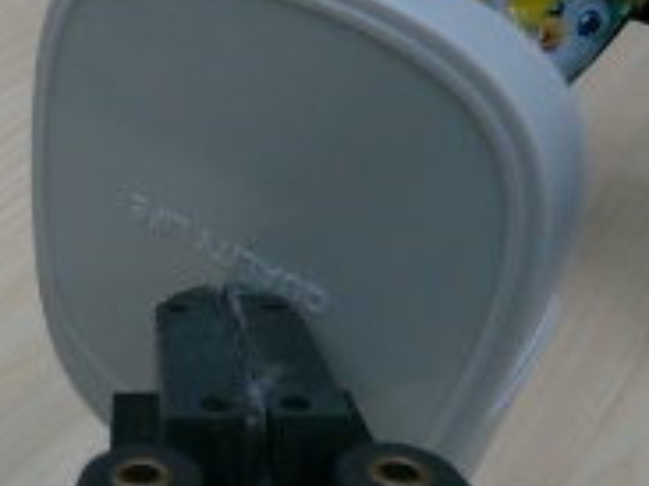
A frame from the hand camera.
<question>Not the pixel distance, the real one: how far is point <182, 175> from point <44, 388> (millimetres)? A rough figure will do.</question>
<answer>164 mm</answer>
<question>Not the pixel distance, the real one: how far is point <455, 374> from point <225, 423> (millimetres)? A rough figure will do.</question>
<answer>35 mm</answer>
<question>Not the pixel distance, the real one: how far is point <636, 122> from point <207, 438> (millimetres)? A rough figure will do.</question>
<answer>394 mm</answer>
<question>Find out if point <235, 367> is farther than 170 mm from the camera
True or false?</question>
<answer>False</answer>
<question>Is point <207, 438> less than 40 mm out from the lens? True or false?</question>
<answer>False</answer>
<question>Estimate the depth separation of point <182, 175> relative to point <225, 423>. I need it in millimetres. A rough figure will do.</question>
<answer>40 mm</answer>
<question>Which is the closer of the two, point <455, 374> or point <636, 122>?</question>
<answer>Point <455, 374></answer>
